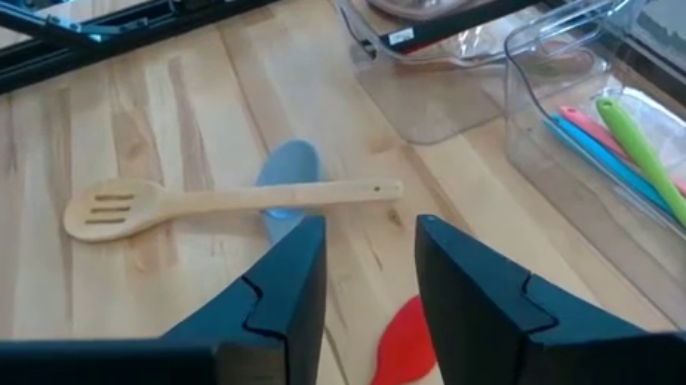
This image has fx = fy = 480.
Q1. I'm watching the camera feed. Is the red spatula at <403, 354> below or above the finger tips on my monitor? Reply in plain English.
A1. In the photo, the red spatula at <403, 354> is below the finger tips.

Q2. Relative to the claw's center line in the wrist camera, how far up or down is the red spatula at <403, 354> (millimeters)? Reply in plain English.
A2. Just 172 millimetres down.

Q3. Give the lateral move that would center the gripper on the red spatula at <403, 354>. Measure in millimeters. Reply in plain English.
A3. 35 millimetres right, roughly.

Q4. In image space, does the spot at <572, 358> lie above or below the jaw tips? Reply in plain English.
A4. The spot at <572, 358> appears below the jaw tips in the photo.

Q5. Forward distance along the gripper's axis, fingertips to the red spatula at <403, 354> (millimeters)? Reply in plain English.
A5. About 150 millimetres, forward only.

